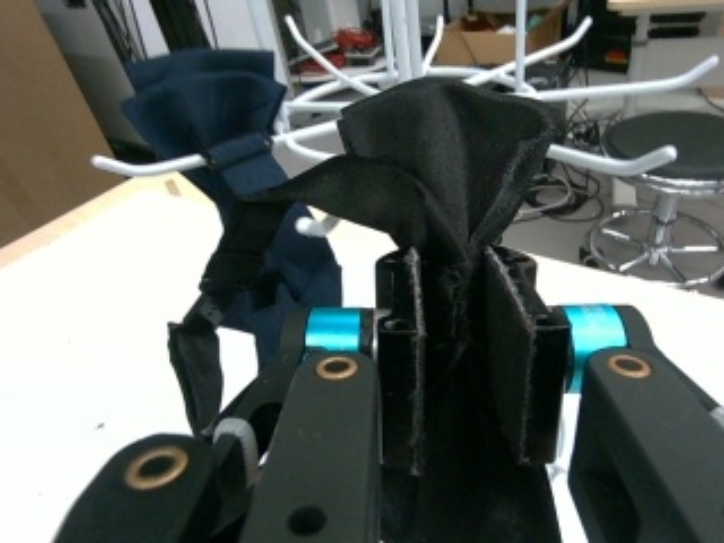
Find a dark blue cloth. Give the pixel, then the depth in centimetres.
(x=209, y=125), 16cm
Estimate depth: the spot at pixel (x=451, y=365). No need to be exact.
around 9cm
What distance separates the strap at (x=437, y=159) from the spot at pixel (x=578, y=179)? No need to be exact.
around 181cm
